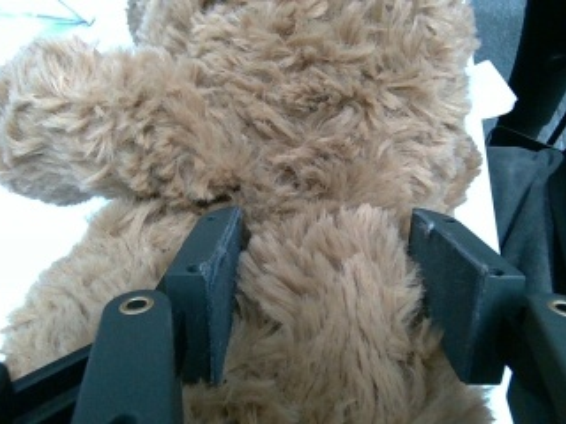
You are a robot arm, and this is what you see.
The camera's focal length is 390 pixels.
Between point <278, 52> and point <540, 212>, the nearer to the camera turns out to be point <278, 52>.
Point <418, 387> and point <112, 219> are 3.8 inches apart.
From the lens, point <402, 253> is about 3.9 inches away.
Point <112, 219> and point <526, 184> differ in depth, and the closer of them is point <112, 219>.
